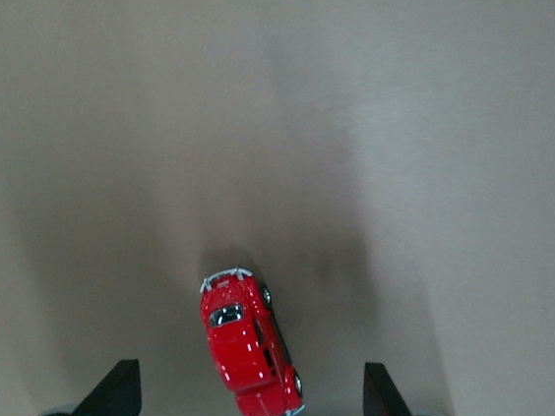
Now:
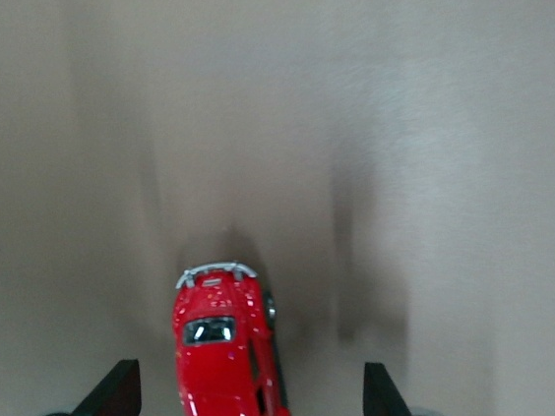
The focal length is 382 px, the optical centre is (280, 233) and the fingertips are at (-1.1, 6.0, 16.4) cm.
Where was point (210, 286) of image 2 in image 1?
[222, 287]
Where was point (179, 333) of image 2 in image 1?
[206, 322]
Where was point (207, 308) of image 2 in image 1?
[222, 302]
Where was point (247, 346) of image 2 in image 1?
[253, 323]
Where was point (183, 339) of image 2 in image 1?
[210, 325]
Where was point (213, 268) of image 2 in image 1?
[222, 275]
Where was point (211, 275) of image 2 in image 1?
[221, 279]
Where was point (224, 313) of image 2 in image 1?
[235, 303]
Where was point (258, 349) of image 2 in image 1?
[261, 324]
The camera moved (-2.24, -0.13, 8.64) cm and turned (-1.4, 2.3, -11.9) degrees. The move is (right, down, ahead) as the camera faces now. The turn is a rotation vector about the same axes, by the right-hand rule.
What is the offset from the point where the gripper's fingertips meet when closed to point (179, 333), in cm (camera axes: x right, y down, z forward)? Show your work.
Match in image 1: (206, 322)
Lens distortion: small
Corrected for the turn = (206, 322) rotated by (1.4, -2.3, 11.9) degrees = (175, 294)
Shift in y = 294 − 333 = -39 px
Pixels from centre = 294 − 233 = 61 px
Depth = (focal length × move down − pixels from centre × move ahead) / shift = (382 × (-0.13) − 61 × 8.64) / (-39) = (-49.66 − 527.04) / (-39) = -576.7 / (-39) = 14.8 cm
Right of the camera = (x − centre x) × depth / focal length = (179 − 280) × 14.8 / 382 = -3.9 cm
Down from the camera = (y − centre y) × depth / focal length = (333 − 233) × 14.8 / 382 = 3.9 cm
Offset = (right, down, depth) − fingertips = (-3.9, 3.9, 14.8) − (-1.1, 6.0, 16.4) = (-2.8, -2.1, -1.6) cm
Between the fingers? no
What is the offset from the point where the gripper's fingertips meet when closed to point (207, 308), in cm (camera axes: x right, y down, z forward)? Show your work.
Match in image 1: (222, 302)
Lens distortion: small
Corrected for the turn = (222, 302) rotated by (1.4, -2.3, 11.9) degrees = (194, 278)
Shift in y = 278 − 308 = -30 px
Pixels from centre = 278 − 233 = 45 px
Depth = (focal length × move down − pixels from centre × move ahead) / shift = (382 × (-0.13) − 45 × 8.64) / (-30) = (-49.66 − 388.8) / (-30) = -438.46 / (-30) = 14.6 cm
Right of the camera = (x − centre x) × depth / focal length = (207 − 280) × 14.6 / 382 = -2.8 cm
Down from the camera = (y − centre y) × depth / focal length = (308 − 233) × 14.6 / 382 = 2.9 cm
Offset = (right, down, depth) − fingertips = (-2.8, 2.9, 14.6) − (-1.1, 6.0, 16.4) = (-1.7, -3.1, -1.8) cm
Between the fingers? no
